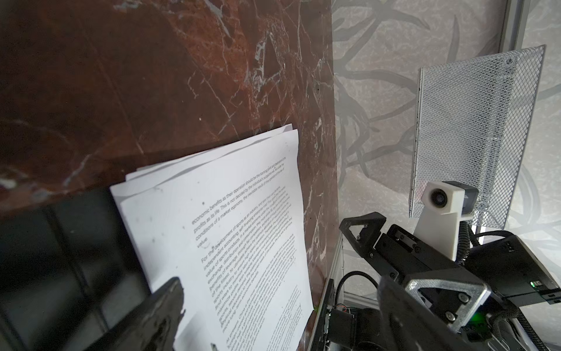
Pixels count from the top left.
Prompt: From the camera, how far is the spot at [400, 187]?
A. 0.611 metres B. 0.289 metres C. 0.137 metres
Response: A.

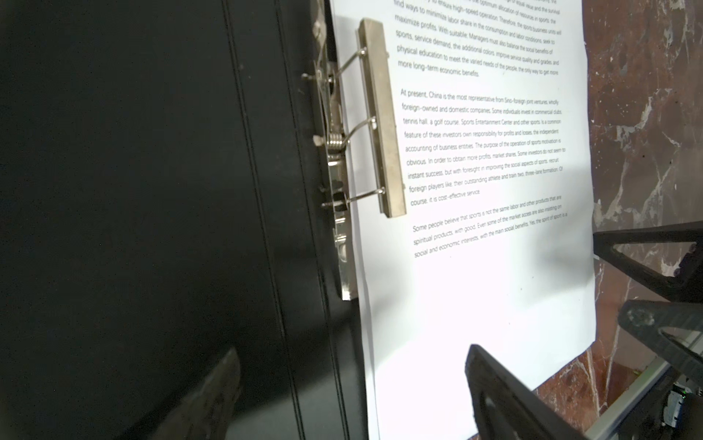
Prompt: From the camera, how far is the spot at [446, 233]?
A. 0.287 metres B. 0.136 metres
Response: B.

